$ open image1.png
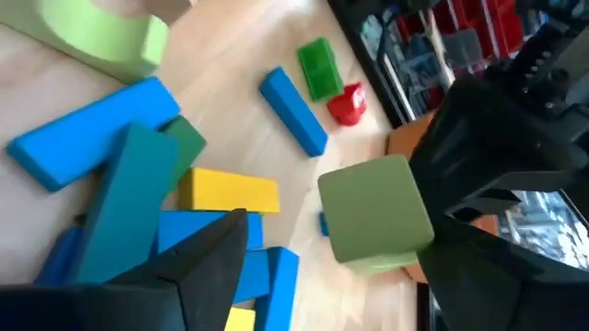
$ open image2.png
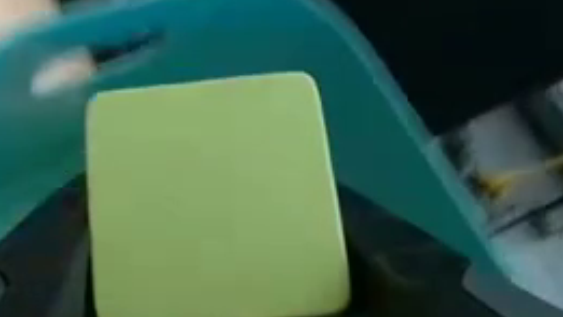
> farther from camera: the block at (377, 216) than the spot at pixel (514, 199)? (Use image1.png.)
nope
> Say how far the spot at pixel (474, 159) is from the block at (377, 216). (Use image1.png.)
Looks like 7.8 centimetres.
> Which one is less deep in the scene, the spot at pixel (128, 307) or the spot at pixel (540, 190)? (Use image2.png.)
The spot at pixel (128, 307) is nearer the lens.
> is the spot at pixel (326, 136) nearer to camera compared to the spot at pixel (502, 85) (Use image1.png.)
nope
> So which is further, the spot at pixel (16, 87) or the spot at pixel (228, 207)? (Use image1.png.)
My answer is the spot at pixel (228, 207).
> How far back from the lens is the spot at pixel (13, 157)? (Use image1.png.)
It's roughly 11.9 centimetres from the lens.
